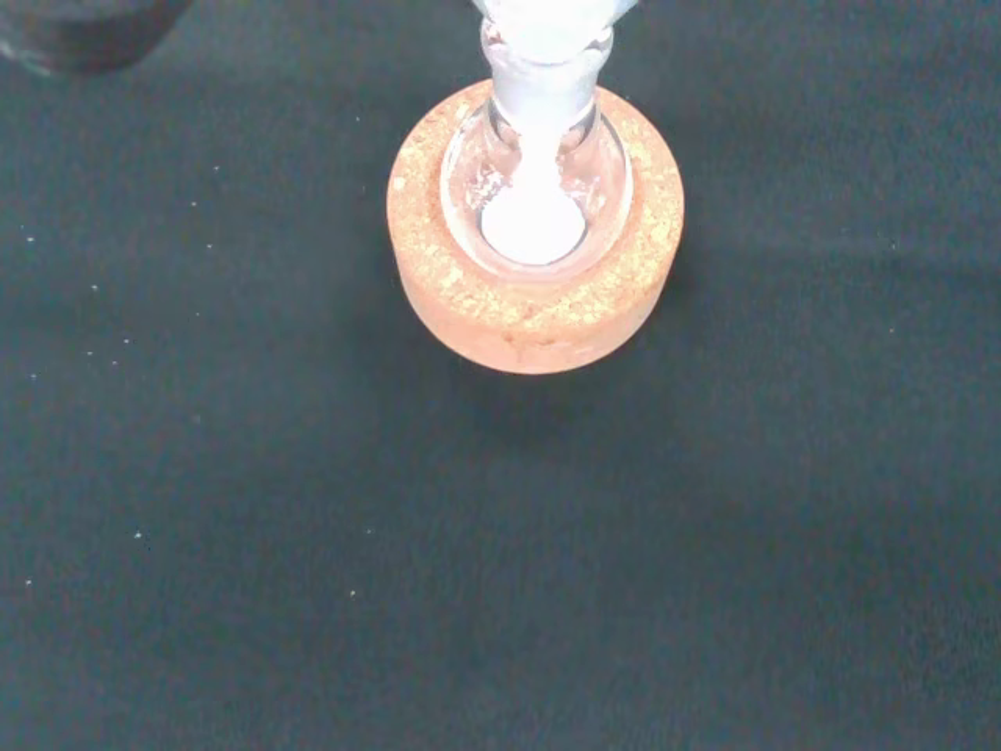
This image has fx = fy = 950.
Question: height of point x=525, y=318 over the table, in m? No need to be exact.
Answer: Its height is 0.03m.

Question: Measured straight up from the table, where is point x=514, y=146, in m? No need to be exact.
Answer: Its height is 0.05m.

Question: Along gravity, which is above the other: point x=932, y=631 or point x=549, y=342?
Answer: Point x=549, y=342 is higher.

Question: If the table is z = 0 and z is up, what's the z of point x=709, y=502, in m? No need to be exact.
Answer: Its height is 0.00m.

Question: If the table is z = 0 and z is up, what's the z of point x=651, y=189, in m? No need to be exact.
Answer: Its height is 0.03m.

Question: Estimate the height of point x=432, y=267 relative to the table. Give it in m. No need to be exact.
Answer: It's 0.03m up.

